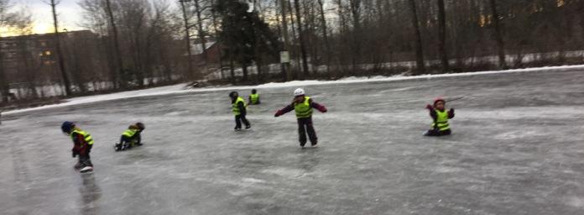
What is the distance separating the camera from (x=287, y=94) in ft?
81.8

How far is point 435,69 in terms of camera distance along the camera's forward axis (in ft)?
98.4

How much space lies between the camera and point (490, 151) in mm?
7699

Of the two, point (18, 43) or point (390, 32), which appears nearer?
point (390, 32)

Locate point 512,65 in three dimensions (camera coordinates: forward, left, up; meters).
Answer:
(26.73, -13.34, 2.57)

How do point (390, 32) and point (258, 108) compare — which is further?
point (390, 32)

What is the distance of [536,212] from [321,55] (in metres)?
33.5

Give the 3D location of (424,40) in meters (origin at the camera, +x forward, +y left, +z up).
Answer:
(33.81, -10.19, 5.11)

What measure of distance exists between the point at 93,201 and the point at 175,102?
19.7 meters

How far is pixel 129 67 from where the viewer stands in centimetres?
4991

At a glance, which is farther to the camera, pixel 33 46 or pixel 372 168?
pixel 33 46

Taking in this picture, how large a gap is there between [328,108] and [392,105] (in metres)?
2.36

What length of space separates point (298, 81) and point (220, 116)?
17385 millimetres

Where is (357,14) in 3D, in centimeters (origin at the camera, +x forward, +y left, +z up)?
(4122, -607, 866)

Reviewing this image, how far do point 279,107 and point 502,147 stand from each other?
1110 centimetres

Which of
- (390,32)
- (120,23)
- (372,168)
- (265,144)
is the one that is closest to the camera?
(372,168)

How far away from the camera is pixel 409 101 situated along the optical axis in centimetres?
1603

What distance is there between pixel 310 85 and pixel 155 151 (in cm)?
2058

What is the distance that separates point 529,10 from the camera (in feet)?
112

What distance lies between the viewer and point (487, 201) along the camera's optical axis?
17.2 ft

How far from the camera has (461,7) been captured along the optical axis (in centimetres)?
4056

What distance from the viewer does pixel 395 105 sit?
15203 mm

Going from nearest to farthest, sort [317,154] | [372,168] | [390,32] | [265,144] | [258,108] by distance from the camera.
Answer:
[372,168] → [317,154] → [265,144] → [258,108] → [390,32]
